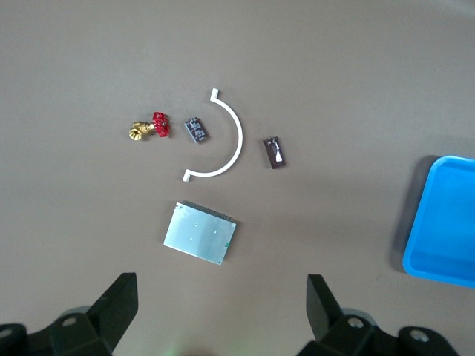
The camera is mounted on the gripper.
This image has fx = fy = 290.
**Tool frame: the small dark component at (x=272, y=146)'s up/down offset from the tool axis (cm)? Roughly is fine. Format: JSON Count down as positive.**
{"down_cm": -10}

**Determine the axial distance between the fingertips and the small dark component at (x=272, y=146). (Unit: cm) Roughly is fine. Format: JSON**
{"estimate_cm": 43}

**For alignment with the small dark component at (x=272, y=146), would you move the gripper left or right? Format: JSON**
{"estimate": "right"}

